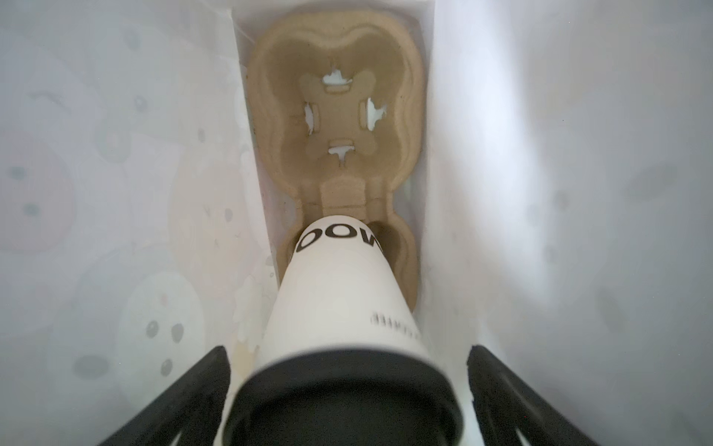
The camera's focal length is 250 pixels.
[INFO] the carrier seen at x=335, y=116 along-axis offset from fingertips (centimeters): 13.1
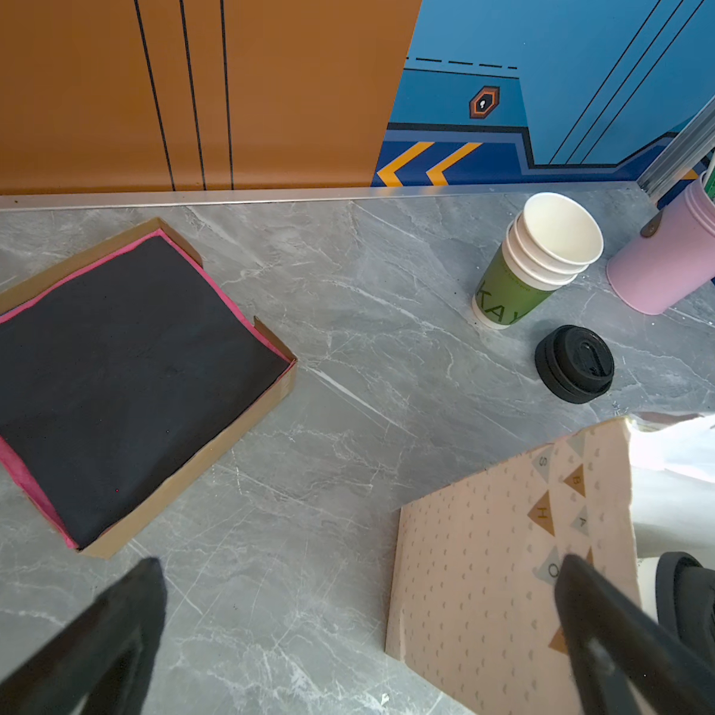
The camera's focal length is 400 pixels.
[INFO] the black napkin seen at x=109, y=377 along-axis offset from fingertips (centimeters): 22.8
